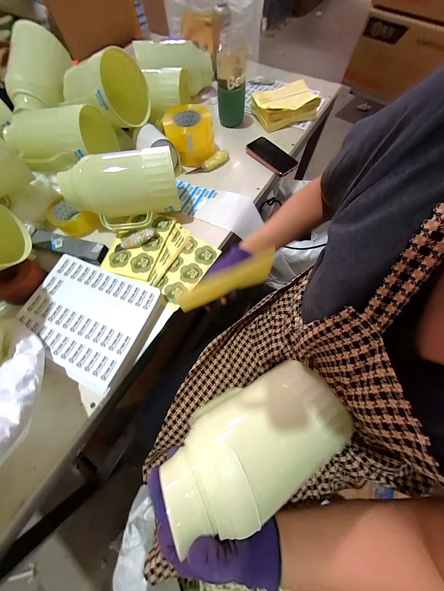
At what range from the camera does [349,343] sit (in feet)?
0.725

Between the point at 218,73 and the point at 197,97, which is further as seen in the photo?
the point at 197,97

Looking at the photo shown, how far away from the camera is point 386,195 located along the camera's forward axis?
7.16 inches

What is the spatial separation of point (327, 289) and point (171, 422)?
34.7 cm

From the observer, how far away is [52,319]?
39.1 cm

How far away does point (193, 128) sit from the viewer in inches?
20.11

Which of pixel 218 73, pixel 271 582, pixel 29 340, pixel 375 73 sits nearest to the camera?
pixel 271 582

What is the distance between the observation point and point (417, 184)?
0.533ft

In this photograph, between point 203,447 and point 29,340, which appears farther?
point 29,340

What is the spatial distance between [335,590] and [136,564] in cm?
49.8

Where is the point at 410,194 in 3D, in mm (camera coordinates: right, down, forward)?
(164, -88, 166)

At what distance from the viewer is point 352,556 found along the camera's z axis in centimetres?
22.7

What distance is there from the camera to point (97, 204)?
43.1 centimetres

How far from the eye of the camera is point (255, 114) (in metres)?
0.647

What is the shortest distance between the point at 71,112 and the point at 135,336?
503mm

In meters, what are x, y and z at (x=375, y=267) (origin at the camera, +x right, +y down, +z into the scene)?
(0.148, -0.027, 0.184)

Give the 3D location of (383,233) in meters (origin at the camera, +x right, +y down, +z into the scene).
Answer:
(0.152, -0.059, 0.180)

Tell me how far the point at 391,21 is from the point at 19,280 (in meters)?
1.949

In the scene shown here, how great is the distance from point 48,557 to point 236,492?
1.119 m

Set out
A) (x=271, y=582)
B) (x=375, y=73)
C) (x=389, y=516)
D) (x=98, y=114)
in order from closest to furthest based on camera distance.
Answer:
(x=271, y=582) → (x=389, y=516) → (x=98, y=114) → (x=375, y=73)

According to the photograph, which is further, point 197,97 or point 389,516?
point 197,97

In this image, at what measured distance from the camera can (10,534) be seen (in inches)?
12.05

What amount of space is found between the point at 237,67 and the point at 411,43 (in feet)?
4.124
